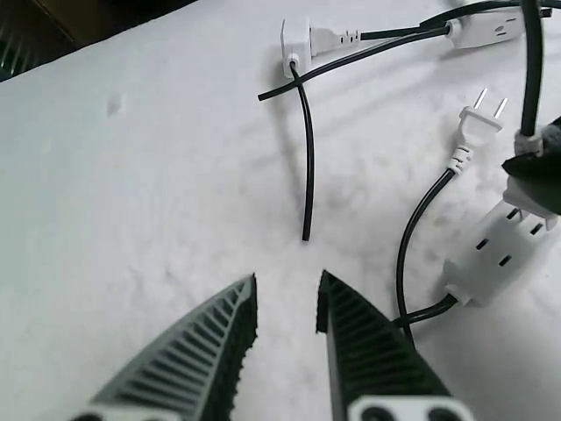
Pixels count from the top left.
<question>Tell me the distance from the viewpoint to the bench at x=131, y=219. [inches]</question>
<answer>9.7</answer>
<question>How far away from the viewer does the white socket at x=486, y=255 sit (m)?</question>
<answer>0.175</answer>
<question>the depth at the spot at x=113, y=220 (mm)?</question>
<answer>250</answer>
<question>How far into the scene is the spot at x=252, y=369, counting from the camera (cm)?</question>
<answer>18.8</answer>
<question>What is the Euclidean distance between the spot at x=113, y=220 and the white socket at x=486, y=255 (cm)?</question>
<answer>20.7</answer>
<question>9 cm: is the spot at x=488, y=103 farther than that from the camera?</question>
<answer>yes</answer>
